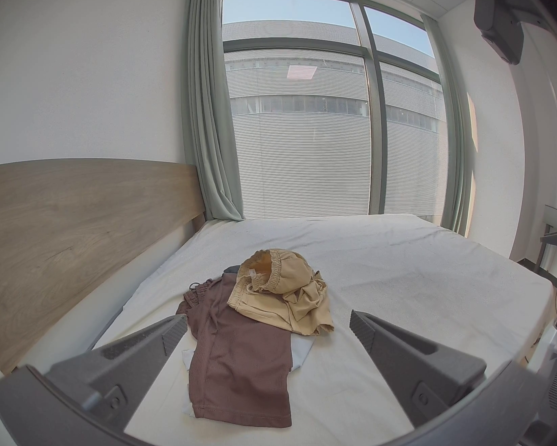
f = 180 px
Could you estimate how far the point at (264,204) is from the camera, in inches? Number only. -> 62.0
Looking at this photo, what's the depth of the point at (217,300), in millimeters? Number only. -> 415
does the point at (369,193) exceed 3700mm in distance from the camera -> No
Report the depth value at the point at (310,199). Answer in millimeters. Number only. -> 1615
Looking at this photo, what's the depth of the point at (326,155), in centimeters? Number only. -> 153.6
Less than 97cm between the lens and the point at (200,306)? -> Yes
